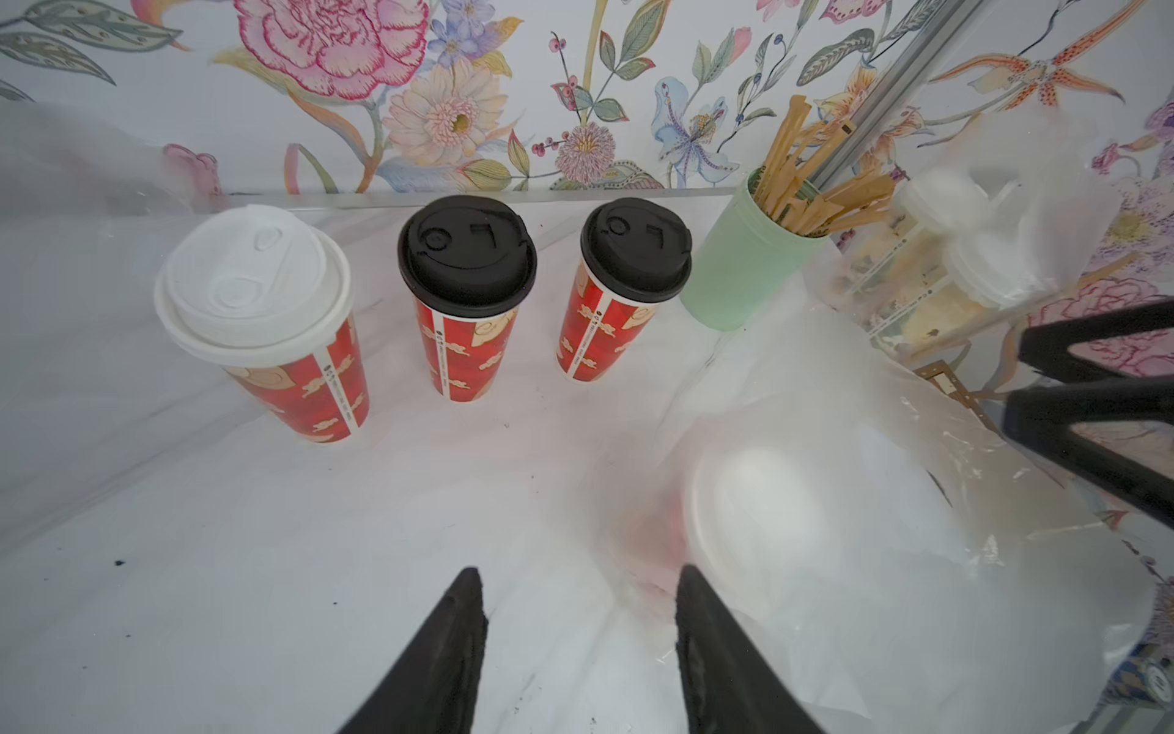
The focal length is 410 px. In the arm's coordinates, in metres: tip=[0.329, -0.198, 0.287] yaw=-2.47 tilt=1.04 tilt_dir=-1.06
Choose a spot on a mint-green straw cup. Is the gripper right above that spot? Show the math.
Mint-green straw cup: at (743, 266)
Going straight down, the gripper lands at: (485, 618)
Error right in the picture: about 0.224 m
Error up in the picture: about 0.298 m
Picture right, in the arm's axes = (cos(yaw), sin(yaw)) = (cos(-2.47), sin(-2.47)) = (-0.783, -0.622)
Picture up, in the arm's axes = (-sin(yaw), cos(yaw)) = (0.622, -0.783)
Move = error right * picture right + error up * picture up = 0.224 * (-0.783, -0.622) + 0.298 * (0.622, -0.783) = (0.010, -0.373) m
New position = tip + move = (0.329, -0.198) + (0.010, -0.373) = (0.339, -0.571) m
Length of the move = sqrt(0.010^2 + (-0.373)^2) = 0.373 m
Lined up (within 0.02 m)? 0.373 >= 0.02, so no
